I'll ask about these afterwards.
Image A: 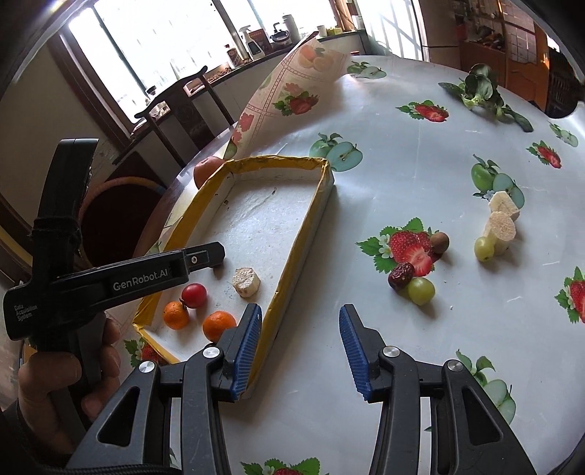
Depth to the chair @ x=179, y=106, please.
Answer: 88.5 centimetres
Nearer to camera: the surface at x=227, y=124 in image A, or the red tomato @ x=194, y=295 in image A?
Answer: the red tomato @ x=194, y=295 in image A
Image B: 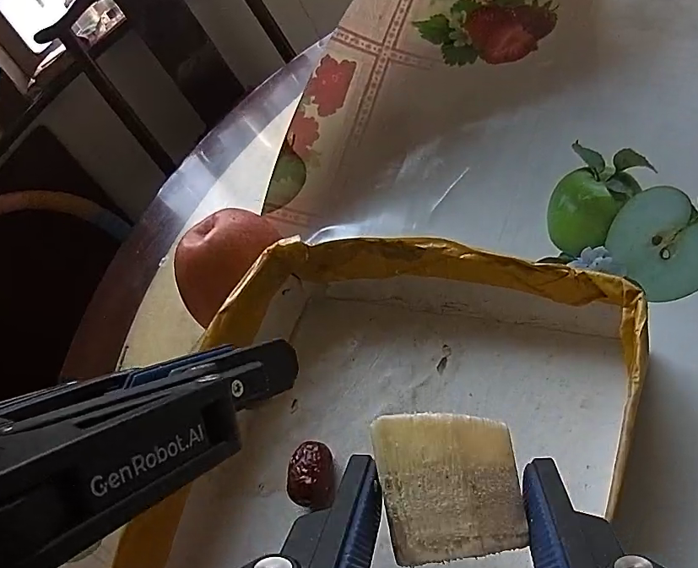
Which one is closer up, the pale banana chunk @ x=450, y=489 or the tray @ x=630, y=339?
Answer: the pale banana chunk
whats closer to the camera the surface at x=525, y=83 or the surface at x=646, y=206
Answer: the surface at x=646, y=206
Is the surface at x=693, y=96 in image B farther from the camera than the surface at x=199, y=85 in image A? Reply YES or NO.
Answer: NO
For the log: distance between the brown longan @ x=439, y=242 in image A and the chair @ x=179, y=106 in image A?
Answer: 128.3 centimetres
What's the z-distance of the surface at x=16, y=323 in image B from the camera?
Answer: 117.3 centimetres
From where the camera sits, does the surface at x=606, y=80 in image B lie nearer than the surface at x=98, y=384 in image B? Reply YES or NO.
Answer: NO
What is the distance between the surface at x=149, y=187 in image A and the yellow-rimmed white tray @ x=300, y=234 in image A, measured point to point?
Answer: 126.8 centimetres
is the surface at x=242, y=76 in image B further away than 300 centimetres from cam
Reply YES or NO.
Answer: NO
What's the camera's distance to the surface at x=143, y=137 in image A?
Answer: 88.6 centimetres
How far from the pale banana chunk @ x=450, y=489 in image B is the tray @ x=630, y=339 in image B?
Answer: 10.5 centimetres
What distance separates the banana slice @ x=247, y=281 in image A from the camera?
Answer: 23.8 centimetres
